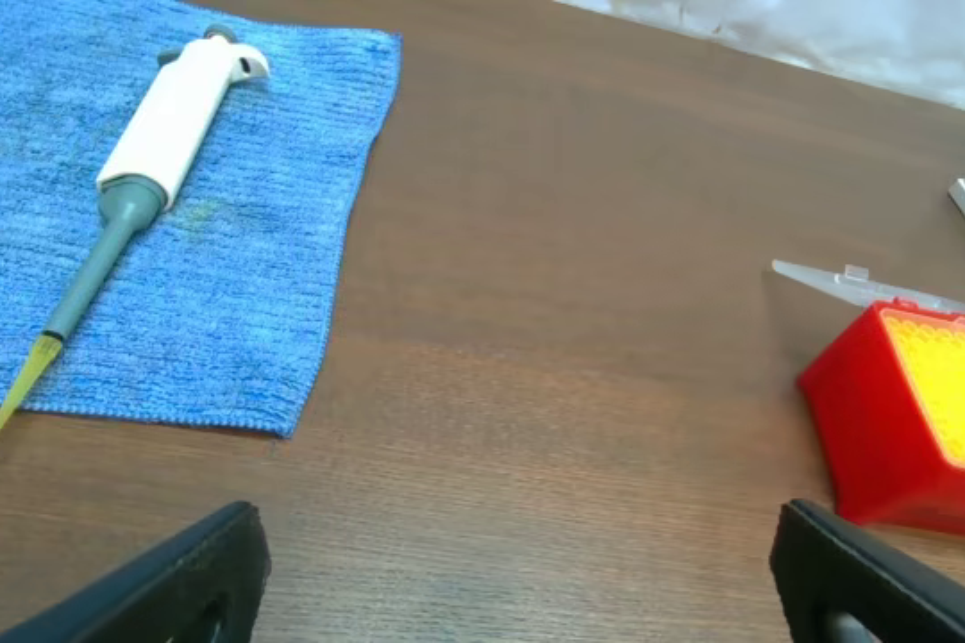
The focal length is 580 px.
Measured from the fingertips, the red tip box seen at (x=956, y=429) is 21.9 cm away.
Along the gripper's own axes, the pipette is offset from the fingertips by 18.1 cm to the left, 3.3 cm up and 21.1 cm forward.
For alignment with the cloth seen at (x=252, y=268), the direction of travel is left.
Measured along the approach axis, the fingertips are short of the cloth by 17.1 cm.
